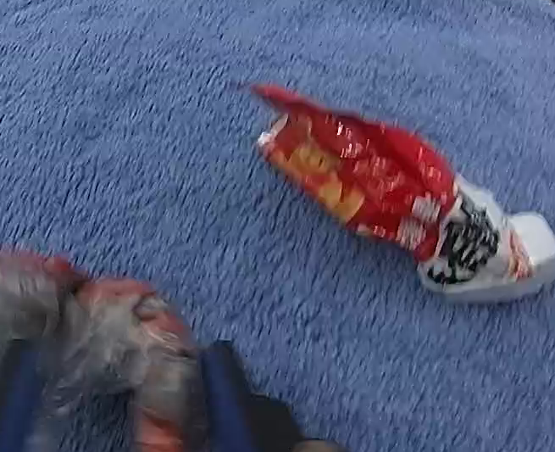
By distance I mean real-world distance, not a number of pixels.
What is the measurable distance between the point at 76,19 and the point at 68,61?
42 mm

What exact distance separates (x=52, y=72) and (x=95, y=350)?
167mm

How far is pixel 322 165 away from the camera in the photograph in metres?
0.154

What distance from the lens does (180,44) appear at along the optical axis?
8.86 inches

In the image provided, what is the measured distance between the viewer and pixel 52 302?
0.372ft

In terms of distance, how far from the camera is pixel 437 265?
5.56 inches

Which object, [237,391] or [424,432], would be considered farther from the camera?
[424,432]

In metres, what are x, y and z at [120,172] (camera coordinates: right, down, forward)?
(-0.055, -0.019, 0.178)

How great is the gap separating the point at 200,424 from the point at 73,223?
0.092m

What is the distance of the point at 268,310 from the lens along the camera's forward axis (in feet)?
0.470

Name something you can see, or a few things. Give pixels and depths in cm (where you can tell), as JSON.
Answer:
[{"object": "glossy crinkled foil wrapper", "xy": [374, 185], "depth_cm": 14.1}, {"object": "crumpled clear-and-red wrapper", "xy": [103, 337]}]

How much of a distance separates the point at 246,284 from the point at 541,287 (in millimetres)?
91

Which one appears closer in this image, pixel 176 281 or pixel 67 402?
pixel 67 402

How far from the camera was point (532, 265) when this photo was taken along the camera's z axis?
0.450 feet

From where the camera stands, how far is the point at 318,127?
15.0 centimetres

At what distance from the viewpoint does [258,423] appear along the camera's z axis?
88mm

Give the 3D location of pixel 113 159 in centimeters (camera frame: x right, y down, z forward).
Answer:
(-5.9, -2.4, 18.3)

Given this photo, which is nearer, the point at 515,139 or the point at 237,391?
the point at 237,391
